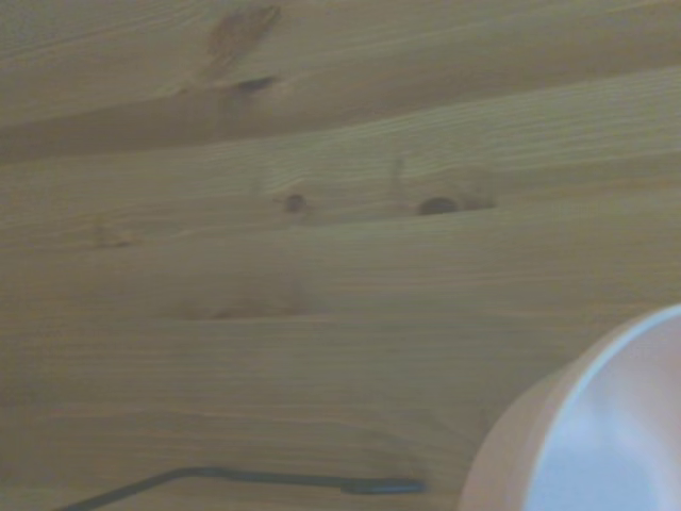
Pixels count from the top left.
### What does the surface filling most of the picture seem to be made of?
Wood, with visible knots

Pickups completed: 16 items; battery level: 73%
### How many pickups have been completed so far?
16 items

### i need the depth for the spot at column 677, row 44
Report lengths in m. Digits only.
0.304

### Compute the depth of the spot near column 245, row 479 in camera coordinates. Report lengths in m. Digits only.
0.332

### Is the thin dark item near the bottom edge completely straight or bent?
Bent

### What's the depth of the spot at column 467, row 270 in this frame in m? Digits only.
0.315

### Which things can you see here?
A wooden surface, part of a pale round container, and a thin dark bent rod or cable.

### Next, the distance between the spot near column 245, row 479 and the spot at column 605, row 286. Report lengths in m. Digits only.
0.197

